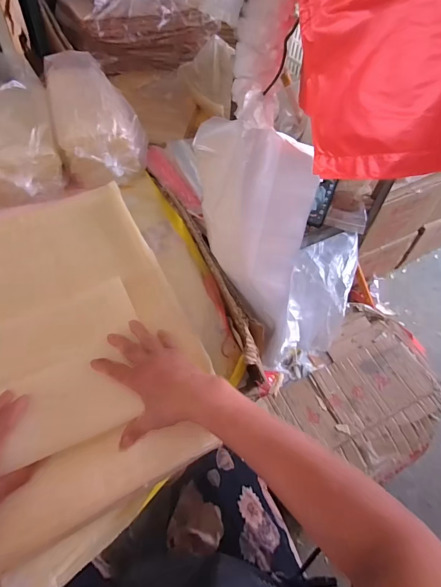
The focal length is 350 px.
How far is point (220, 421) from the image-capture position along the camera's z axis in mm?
344

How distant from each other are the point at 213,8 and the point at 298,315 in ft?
1.645

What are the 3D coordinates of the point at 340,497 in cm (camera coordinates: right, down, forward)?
(9.3, 15.7, 29.0)

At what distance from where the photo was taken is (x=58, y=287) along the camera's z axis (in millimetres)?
522

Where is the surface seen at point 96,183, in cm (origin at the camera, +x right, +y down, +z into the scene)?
(-24.4, -21.9, 66.8)

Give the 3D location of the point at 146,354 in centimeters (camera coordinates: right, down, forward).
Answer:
(-9.0, 7.2, 43.3)

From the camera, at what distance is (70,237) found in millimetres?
569

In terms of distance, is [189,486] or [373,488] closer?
[373,488]

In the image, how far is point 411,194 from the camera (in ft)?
3.105

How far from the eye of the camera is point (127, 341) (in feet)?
1.491

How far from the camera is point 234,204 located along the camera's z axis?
0.411 m

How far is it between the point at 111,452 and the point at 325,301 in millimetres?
436

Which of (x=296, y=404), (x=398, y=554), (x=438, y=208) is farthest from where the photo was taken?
(x=438, y=208)

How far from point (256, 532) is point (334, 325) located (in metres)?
0.335

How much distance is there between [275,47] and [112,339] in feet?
1.242

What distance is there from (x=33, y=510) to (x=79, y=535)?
6.8 cm

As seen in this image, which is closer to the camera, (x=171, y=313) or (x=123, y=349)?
(x=123, y=349)

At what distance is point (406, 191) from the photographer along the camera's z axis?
3.141 ft

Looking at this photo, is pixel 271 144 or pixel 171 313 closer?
pixel 271 144

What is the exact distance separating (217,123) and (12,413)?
1.324ft

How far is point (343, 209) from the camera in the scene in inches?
27.67

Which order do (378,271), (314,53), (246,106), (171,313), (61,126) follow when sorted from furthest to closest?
1. (378,271)
2. (61,126)
3. (171,313)
4. (246,106)
5. (314,53)

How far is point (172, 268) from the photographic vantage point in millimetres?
565
